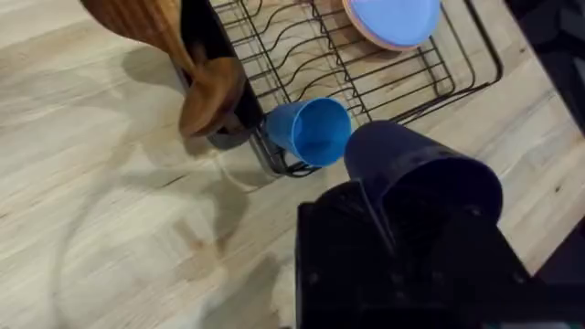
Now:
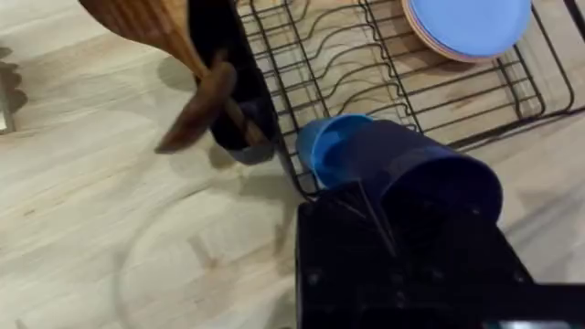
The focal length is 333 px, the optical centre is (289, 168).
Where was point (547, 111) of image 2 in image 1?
[456, 90]
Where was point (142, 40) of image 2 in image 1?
[137, 38]
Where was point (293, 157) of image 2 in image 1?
[263, 140]
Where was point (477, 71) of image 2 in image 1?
[403, 58]
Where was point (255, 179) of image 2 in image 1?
[229, 163]
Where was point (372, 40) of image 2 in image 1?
[319, 33]
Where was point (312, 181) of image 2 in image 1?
[281, 160]
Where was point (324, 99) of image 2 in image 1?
[284, 86]
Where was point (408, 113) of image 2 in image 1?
[354, 96]
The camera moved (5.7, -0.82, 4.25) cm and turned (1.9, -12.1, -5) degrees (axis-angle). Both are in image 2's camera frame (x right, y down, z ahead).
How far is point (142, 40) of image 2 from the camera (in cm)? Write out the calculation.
In image 1: (137, 38)
Lens distortion: small
With the camera's turn undone = (137, 38) rotated by (-1.9, 12.1, 5) degrees = (227, 50)
Parallax in x = 227 - 142 = 85 px
Pixels from centre = 227 - 289 = -62 px
Depth = (focal length · move right - pixels from centre · move ahead) / parallax = (333 · 5.7 - (-62) · 4.25) / 85 = (1898.1 - (-263.5)) / 85 = 2161.6 / 85 = 25.4 cm
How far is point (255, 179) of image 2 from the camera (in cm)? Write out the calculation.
In image 1: (229, 163)
Lens distortion: small
With the camera's turn undone = (229, 163) rotated by (-1.9, 12.1, 5) degrees = (300, 172)
Parallax in x = 300 - 255 = 45 px
Pixels from centre = 300 - 289 = 11 px
Depth = (focal length · move right - pixels from centre · move ahead) / parallax = (333 · 5.7 - 11 · 4.25) / 45 = (1898.1 - 46.75) / 45 = 1851.35 / 45 = 41.1 cm
